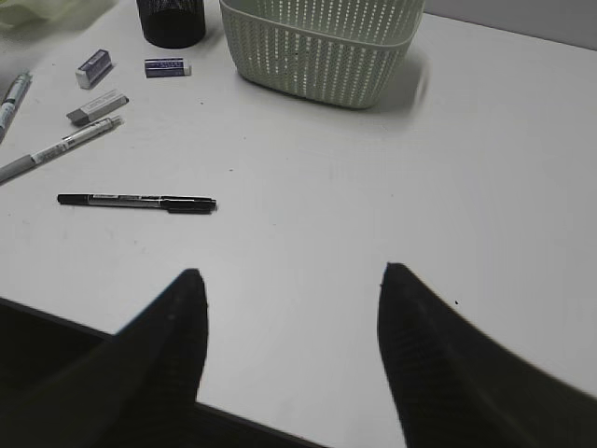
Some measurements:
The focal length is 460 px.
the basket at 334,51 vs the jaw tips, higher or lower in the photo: higher
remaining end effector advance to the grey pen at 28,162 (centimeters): 30.8
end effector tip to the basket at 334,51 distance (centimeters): 37.4
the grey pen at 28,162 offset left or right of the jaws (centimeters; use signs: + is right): -24.0
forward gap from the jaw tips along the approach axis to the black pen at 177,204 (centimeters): 27.4
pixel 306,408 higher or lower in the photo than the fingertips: lower
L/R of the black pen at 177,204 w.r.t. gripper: left
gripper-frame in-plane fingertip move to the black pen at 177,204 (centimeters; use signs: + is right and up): [-10.1, -9.3]
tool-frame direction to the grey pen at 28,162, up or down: down
